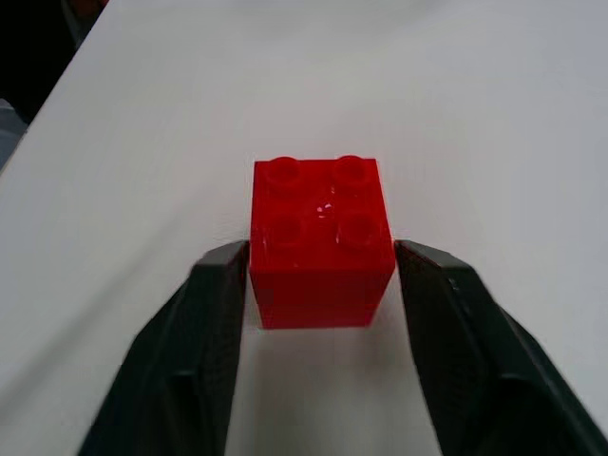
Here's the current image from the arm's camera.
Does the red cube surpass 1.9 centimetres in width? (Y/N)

Y

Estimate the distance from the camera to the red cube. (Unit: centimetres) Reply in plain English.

Roughly 8.7 centimetres.

